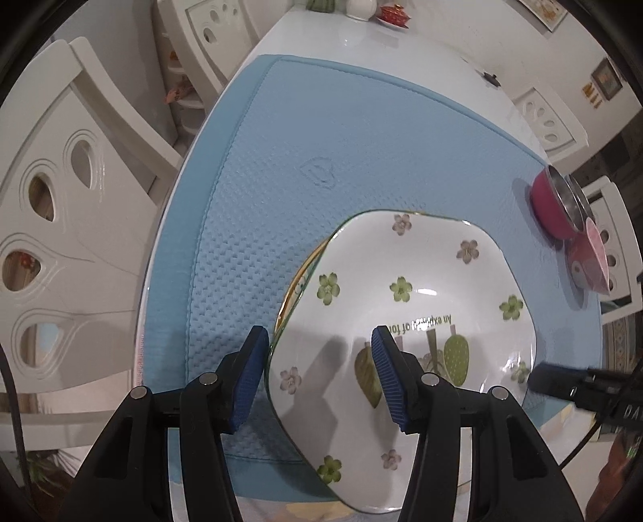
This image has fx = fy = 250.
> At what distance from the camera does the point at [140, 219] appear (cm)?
22.0 centimeters.
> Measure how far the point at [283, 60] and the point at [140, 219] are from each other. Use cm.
27.7 centimeters.
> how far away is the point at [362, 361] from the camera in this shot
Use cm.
13.1 centimeters.
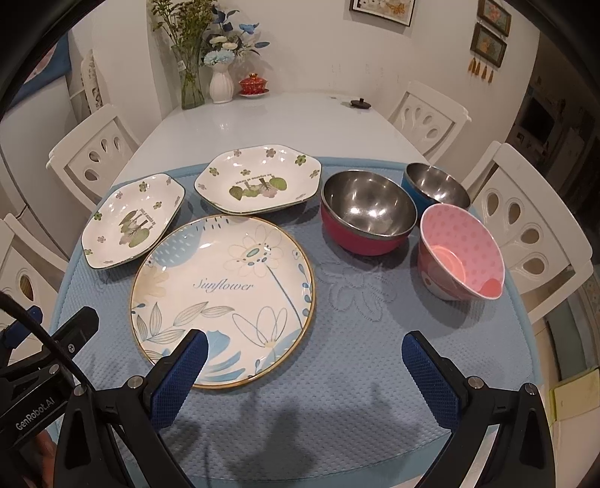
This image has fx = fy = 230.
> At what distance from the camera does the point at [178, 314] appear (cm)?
21.5 centimeters.
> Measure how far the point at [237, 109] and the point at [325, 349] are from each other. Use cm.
70.9 centimeters.
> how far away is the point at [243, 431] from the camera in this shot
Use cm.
16.3 centimeters.
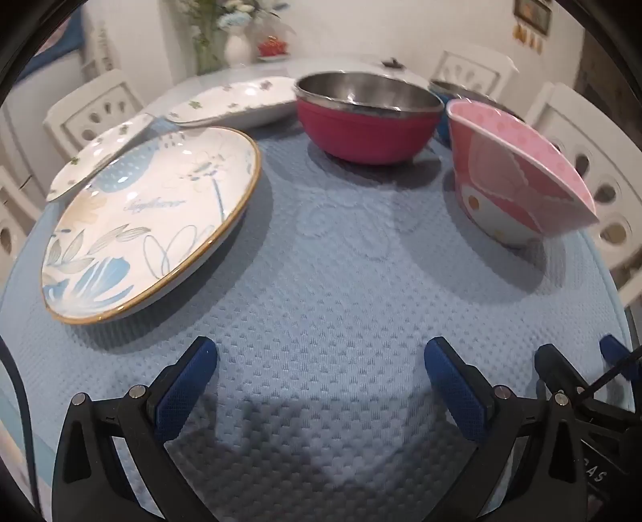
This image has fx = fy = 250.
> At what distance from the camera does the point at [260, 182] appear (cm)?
17.9 centimeters.
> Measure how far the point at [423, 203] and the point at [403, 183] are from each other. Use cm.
2.6 centimeters.
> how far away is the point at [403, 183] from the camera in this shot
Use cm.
18.1 centimeters.
